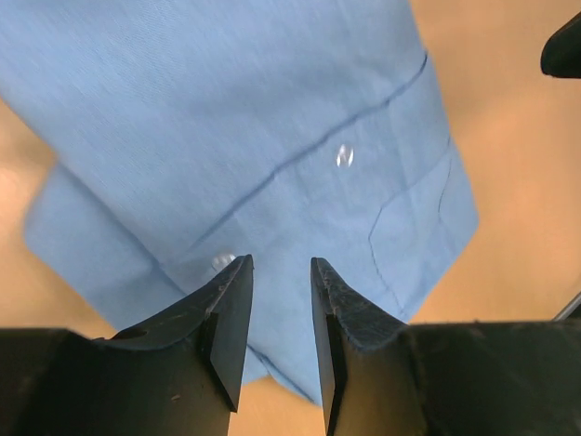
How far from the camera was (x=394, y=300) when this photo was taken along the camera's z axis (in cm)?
26.9

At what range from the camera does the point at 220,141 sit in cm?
18.7

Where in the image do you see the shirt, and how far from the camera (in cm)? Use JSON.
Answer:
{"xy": [274, 115], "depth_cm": 19.9}

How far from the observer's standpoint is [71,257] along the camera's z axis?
0.16 metres

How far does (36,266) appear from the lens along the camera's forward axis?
0.542ft

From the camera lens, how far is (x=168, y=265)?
0.18 meters

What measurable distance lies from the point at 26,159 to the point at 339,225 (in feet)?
0.54

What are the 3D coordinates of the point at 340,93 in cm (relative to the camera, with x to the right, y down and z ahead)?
(3.0, -7.4, 21.5)

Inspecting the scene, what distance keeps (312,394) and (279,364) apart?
4.2cm

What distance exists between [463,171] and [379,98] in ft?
0.37

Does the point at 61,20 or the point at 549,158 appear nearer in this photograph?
the point at 61,20

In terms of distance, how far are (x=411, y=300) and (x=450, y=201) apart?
84 millimetres

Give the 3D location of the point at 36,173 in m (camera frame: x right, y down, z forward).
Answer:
(-0.114, -0.020, 0.163)

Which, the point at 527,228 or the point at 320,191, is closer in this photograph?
the point at 320,191

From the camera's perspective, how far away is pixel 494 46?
31.2 centimetres

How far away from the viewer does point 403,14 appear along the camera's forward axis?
23.7cm

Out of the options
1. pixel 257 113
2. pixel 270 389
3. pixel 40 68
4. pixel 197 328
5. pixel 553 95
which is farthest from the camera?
pixel 553 95

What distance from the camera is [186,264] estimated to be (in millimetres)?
183
